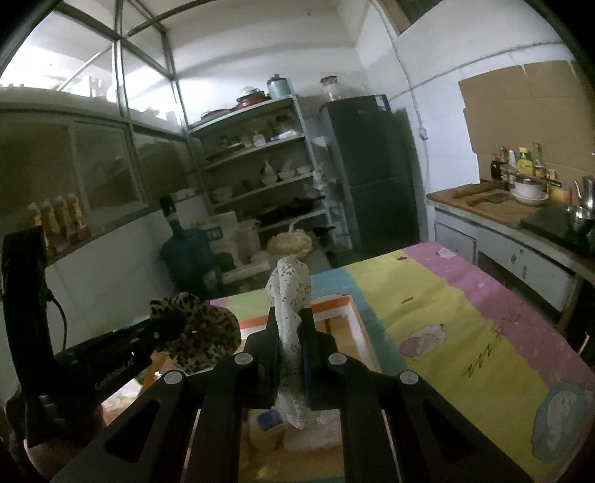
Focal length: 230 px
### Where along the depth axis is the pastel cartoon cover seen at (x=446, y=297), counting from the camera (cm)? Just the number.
27

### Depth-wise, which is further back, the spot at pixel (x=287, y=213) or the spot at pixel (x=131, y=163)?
spot at pixel (x=287, y=213)

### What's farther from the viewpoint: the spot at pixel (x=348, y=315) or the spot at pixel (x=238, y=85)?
spot at pixel (x=238, y=85)

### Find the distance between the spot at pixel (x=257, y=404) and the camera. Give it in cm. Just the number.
7

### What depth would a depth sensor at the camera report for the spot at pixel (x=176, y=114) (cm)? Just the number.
184

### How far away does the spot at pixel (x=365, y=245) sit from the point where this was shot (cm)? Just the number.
193

